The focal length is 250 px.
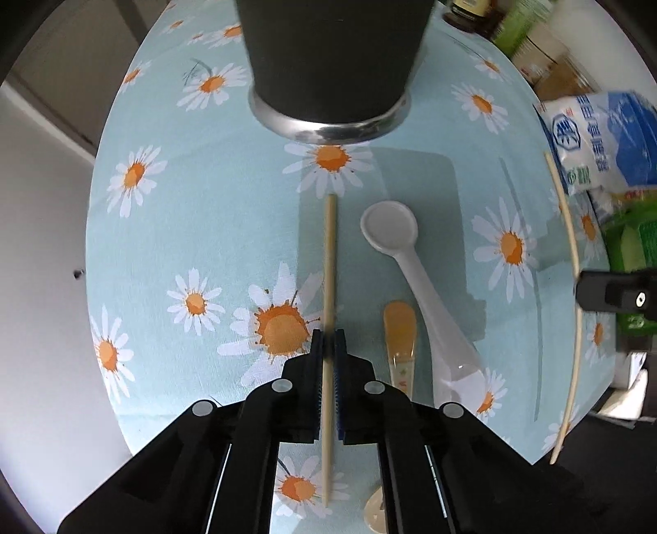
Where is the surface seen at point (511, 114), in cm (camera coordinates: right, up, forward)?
(17.2, 15.1, 15.7)

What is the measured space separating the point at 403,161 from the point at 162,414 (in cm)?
22.4

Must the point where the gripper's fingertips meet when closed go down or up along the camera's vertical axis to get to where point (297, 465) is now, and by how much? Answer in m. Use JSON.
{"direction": "down", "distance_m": 0.078}

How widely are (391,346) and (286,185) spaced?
106 mm

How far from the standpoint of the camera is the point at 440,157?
0.477ft

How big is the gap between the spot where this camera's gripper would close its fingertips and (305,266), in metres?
0.041

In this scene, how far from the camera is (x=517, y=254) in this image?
0.139 metres

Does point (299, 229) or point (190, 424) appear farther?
point (299, 229)

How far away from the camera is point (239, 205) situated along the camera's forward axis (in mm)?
137

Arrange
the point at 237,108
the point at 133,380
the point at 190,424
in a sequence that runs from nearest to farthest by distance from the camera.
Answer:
the point at 190,424 → the point at 133,380 → the point at 237,108

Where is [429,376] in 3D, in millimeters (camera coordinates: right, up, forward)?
(56, -58, 127)

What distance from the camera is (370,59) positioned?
88 millimetres

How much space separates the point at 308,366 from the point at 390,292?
0.206 feet

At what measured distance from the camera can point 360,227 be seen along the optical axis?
13.7 centimetres

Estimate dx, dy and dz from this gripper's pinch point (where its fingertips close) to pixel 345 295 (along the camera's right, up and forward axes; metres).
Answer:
(0.008, 0.024, 0.001)

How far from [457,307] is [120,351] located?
218mm

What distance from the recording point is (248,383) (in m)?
0.124

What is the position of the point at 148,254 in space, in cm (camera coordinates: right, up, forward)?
(-11.6, 1.3, 13.1)

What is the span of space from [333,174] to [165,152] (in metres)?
0.126

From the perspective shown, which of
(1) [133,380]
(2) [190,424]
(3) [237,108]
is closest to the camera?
(2) [190,424]

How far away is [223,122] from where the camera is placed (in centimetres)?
14.4

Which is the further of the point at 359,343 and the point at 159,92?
the point at 159,92

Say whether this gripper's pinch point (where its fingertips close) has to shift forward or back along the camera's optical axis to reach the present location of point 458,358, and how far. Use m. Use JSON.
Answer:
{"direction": "back", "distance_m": 0.020}

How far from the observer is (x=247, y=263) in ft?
0.435

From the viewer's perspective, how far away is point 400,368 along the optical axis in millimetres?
119

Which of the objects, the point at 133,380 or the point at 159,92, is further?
the point at 159,92

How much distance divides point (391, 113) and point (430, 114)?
0.037 m
